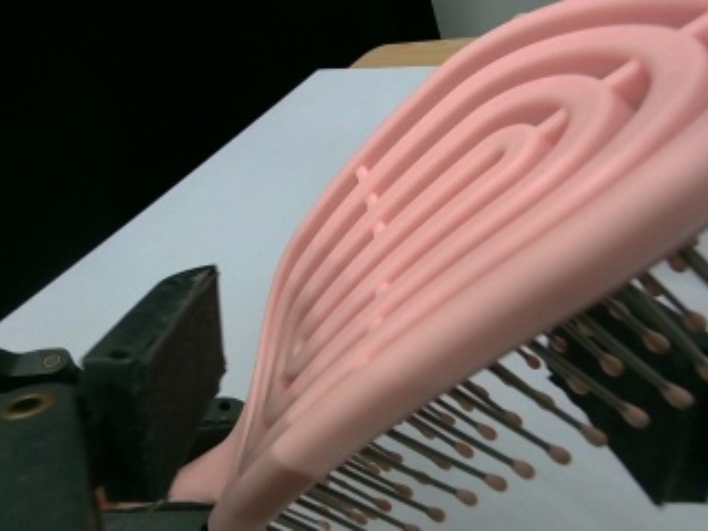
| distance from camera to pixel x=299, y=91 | 58 cm |
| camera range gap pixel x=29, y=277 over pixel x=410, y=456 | 80 cm |
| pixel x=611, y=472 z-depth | 17 cm |
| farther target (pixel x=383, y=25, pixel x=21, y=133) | Pixel x=383, y=25 |
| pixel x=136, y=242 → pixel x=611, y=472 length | 43 cm |
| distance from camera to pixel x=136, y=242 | 46 cm |
